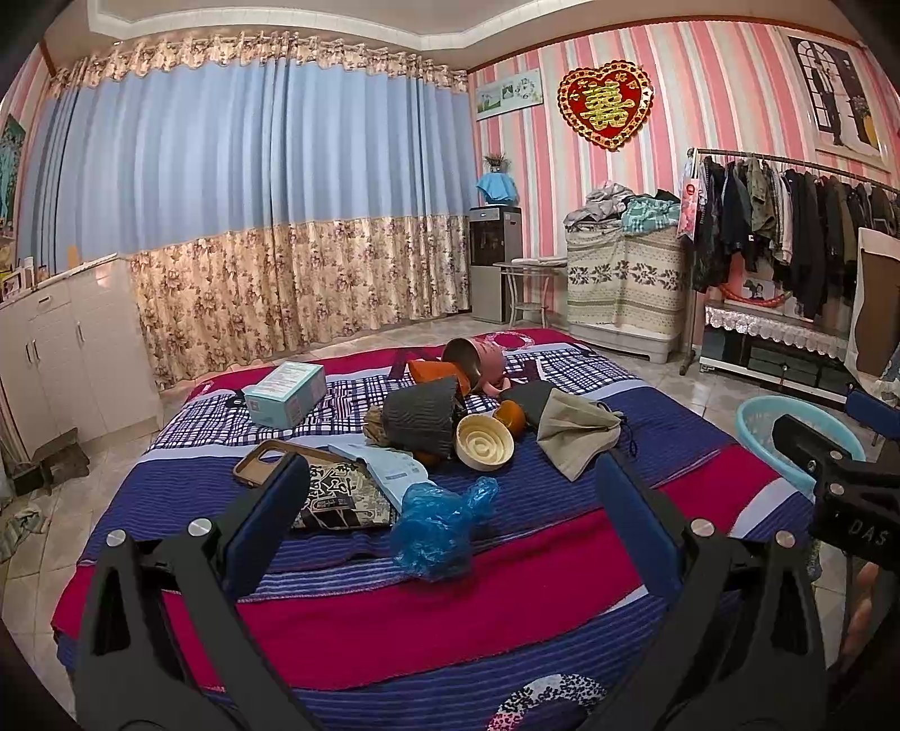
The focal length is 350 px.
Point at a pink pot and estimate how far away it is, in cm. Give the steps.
Position in the image: (479, 359)
Edges: (467, 376), (499, 345)
Size in the image = sqrt((499 - 467)^2 + (376 - 345)^2) = 45 px
Real size ≈ 6.1 cm
Distance from the camera = focal length * real size / size in the image = 350 * 6.1 / 45 = 47.4 cm
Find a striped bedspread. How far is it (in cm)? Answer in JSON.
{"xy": [551, 615], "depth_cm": 17.1}
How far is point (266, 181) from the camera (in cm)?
191.3
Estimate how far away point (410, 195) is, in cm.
268.2
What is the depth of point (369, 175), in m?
2.42
